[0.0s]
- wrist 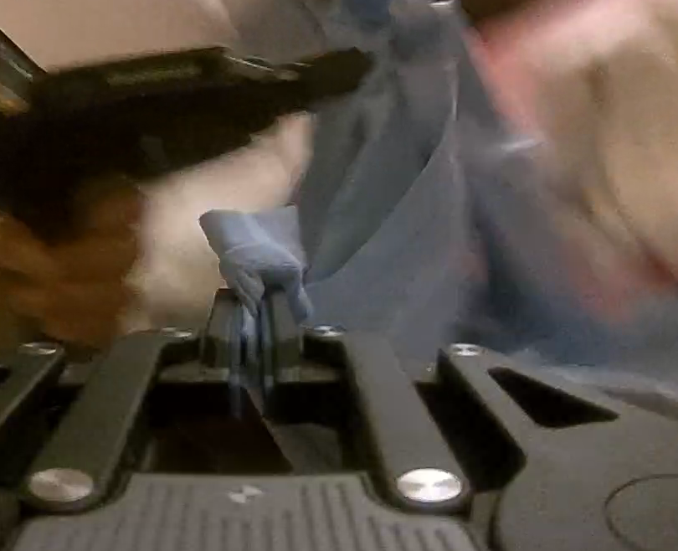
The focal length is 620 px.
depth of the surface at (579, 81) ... 61.6cm
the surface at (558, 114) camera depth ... 63.1cm
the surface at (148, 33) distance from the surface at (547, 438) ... 200.8cm
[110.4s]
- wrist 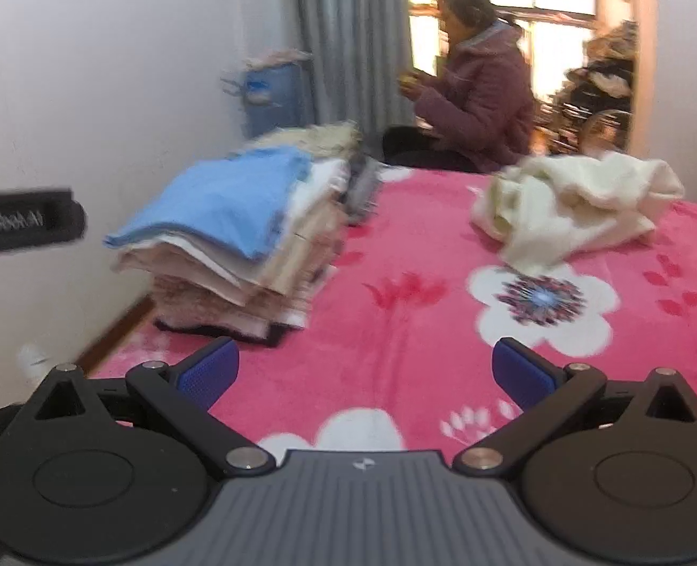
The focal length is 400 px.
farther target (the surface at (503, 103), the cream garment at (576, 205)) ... the surface at (503, 103)
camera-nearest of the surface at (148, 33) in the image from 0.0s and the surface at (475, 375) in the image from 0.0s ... the surface at (475, 375) in the image from 0.0s
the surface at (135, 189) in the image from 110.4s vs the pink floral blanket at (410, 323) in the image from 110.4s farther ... the surface at (135, 189) in the image from 110.4s
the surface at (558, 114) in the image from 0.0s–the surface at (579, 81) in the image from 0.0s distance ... 4.3cm
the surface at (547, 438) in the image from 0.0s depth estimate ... 7.0cm
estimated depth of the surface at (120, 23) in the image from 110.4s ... 99.0cm
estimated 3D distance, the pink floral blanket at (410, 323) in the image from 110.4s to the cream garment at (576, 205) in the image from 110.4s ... 34.6cm
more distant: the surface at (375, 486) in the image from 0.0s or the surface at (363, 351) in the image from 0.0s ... the surface at (363, 351) in the image from 0.0s
